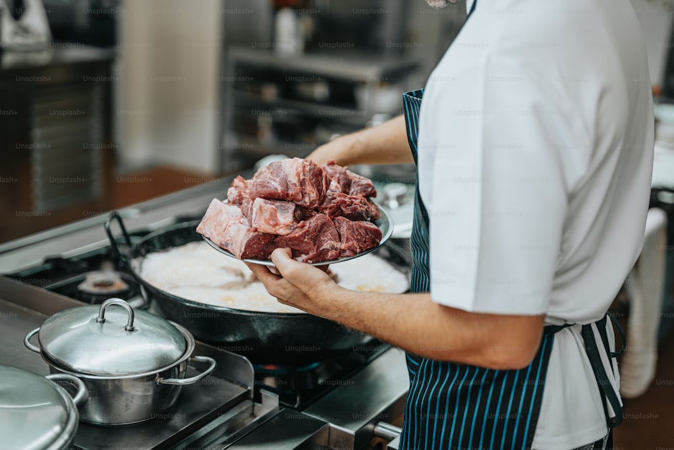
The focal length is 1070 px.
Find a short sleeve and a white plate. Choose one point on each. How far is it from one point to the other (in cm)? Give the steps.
Short sleeve: at (493, 187), depth: about 121.5 cm
White plate: at (379, 222), depth: about 164.3 cm
Difference in the image plane: about 11.9 cm
Depth difference = 164.3 - 121.5 = 42.8 cm
Distance = sqrt(difference in the image plane^2 + depth difference^2) = sqrt(11.9^2 + 42.8^2) = 44.4 cm
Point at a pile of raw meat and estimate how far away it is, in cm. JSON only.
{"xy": [295, 213], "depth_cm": 153.0}
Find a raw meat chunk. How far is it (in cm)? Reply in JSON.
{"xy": [234, 232], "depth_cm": 147.4}
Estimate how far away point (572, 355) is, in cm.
140.5
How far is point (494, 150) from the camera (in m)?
1.21
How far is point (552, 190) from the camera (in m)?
1.21
